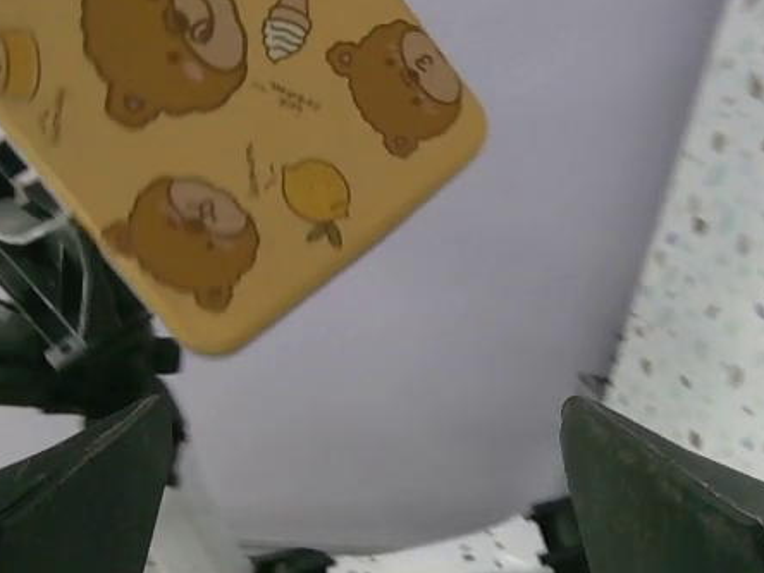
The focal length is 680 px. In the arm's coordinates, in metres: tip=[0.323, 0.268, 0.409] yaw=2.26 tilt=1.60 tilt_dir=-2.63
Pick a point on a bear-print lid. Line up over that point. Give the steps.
Bear-print lid: at (210, 73)
Where the gripper would land: right of the picture
Gap right in the picture: about -0.007 m
Gap up in the picture: about 0.193 m
Picture right, in the arm's axes = (cos(yaw), sin(yaw)) = (cos(2.26), sin(2.26)) = (-0.636, 0.772)
Picture up, in the arm's axes = (-sin(yaw), cos(yaw)) = (-0.772, -0.636)
Move = gap right * picture right + gap up * picture up = -0.007 * (-0.636, 0.772) + 0.193 * (-0.772, -0.636) = (-0.145, -0.128) m
Goal = tip + move = (0.323, 0.268) + (-0.145, -0.128) = (0.178, 0.140) m
Distance to move = sqrt((-0.145)^2 + (-0.128)^2) = 0.193 m
Lined up to begin with (within 0.02 m)? 0.193 >= 0.02, so no
